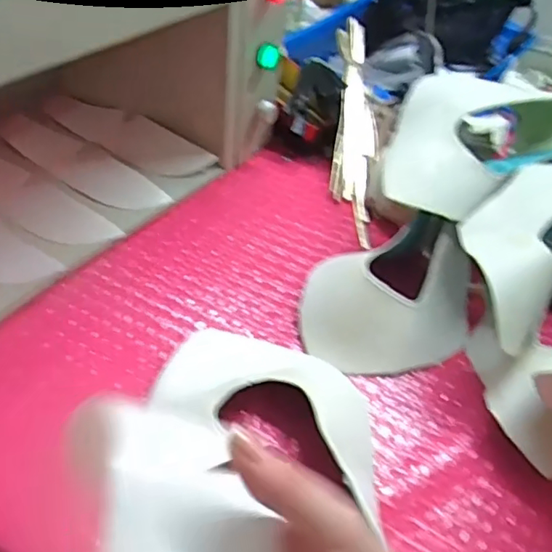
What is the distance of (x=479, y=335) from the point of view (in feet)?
1.859

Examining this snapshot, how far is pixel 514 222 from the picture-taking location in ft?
1.816

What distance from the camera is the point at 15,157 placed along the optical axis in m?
0.687

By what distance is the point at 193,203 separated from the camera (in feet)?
2.291

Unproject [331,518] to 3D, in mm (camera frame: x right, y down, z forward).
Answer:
(20, 86, 202)

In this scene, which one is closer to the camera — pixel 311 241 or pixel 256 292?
pixel 256 292

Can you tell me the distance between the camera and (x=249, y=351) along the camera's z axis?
507 millimetres

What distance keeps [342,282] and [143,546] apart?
0.379 meters

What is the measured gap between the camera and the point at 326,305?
1.815ft

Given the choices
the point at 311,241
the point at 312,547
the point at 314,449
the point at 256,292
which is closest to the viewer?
the point at 312,547

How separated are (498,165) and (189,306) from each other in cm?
37.0

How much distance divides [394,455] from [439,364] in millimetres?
115

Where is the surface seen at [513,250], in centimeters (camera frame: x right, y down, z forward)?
(21.9, -2.4, 53.0)

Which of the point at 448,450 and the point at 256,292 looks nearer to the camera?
the point at 448,450

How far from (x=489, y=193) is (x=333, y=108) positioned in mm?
285

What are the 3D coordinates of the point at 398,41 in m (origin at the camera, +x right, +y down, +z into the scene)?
(0.218, -0.418, 1.024)

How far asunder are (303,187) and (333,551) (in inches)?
23.23

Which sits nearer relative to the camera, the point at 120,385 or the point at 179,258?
the point at 120,385

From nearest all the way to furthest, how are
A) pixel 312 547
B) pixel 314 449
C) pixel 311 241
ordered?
1. pixel 312 547
2. pixel 314 449
3. pixel 311 241

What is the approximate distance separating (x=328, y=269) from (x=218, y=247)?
0.145m

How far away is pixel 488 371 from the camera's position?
0.539m

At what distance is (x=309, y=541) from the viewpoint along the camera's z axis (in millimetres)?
204

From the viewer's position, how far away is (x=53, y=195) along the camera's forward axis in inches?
25.51
